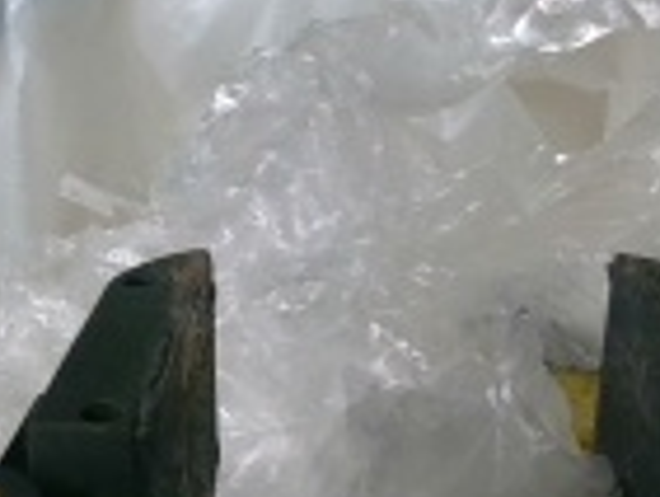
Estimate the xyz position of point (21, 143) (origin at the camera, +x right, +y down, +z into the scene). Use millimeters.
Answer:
(-56, -19, 186)

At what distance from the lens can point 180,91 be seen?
198 millimetres

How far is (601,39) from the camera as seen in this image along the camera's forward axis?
7.08 inches

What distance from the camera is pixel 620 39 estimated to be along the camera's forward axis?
179mm

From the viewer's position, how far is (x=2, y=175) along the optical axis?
185mm

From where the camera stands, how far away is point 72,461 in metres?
0.074

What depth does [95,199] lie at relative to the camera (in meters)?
0.191

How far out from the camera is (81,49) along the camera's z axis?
7.49 inches

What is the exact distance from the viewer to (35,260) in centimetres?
18.4

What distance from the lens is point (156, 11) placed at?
7.66 inches
